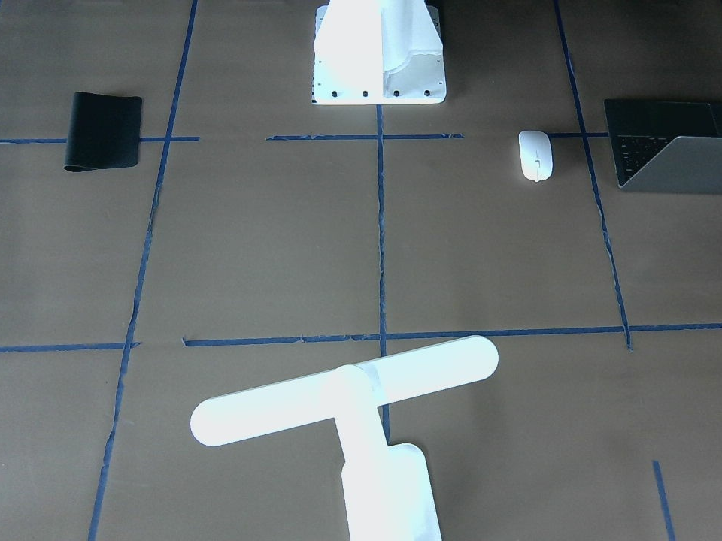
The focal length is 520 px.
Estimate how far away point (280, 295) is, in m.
0.852
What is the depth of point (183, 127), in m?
0.987
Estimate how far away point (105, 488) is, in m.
0.728
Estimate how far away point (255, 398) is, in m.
0.453
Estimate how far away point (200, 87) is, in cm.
102.1
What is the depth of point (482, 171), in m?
0.975
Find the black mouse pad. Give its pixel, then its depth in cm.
(104, 131), 96.8 cm
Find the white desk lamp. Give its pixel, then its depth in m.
(387, 491), 0.420 m
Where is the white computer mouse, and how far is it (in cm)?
(535, 146), 97.5 cm
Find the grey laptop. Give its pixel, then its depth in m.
(674, 147), 0.780 m
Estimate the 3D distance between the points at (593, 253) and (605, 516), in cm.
42.3
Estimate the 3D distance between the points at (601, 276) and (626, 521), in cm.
38.0
